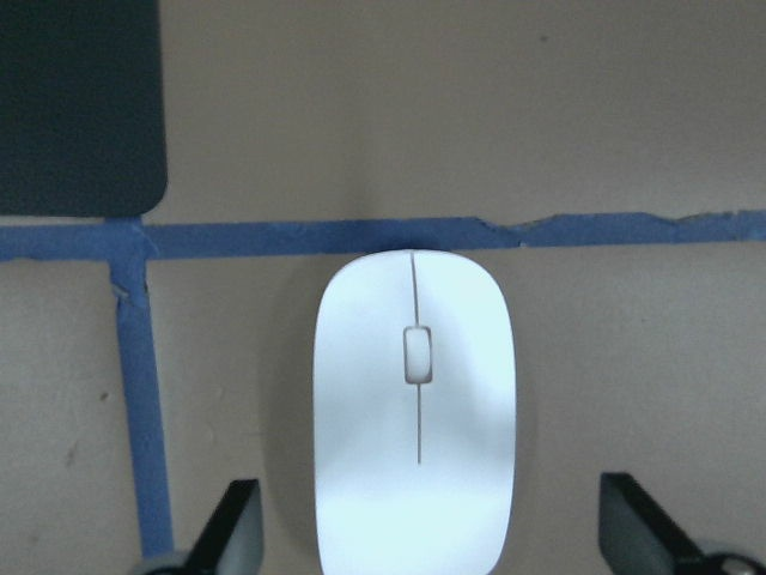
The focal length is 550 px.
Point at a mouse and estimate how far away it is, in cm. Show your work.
Position in the image: (415, 362)
Endpoints: (314, 412), (515, 412)
Size in pixels = 515 - 314 = 201 px
True size ≈ 5.7 cm
Depth = focal length × true size / size in pixels = 550 × 5.7 / 201 = 15.6 cm
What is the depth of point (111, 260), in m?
0.157
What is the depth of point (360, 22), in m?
0.152
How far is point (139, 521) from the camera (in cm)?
17.4
